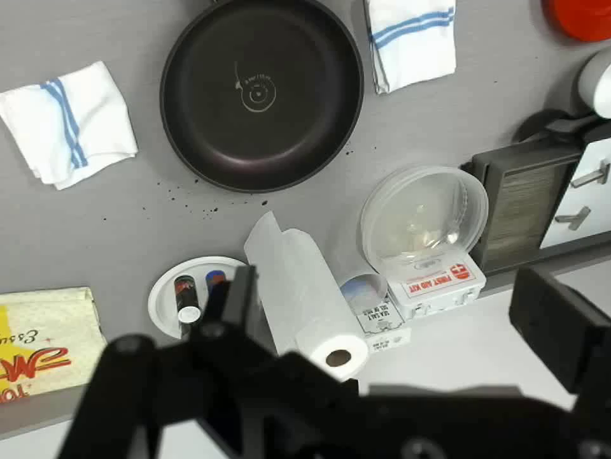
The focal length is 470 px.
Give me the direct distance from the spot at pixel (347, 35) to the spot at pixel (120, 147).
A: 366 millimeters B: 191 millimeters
A
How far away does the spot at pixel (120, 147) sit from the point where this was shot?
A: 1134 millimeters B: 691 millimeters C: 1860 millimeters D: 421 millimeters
B
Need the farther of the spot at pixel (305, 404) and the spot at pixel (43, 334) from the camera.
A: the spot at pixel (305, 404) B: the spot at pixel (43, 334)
B
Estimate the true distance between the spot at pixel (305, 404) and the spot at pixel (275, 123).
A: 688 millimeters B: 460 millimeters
A
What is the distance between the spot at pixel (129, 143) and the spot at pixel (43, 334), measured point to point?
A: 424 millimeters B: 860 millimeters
A
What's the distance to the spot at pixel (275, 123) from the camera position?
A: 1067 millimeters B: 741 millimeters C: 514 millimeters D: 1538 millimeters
B
